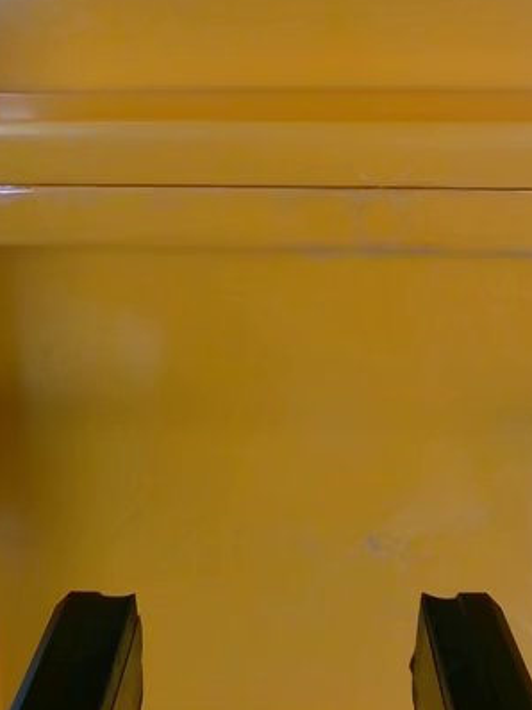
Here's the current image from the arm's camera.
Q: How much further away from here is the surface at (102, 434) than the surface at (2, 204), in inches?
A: 3.9in.
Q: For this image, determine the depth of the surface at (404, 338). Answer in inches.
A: 9.5in.
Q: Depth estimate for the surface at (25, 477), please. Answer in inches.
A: 11.0in.
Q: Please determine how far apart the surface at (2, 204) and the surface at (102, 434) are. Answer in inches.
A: 4.7in.
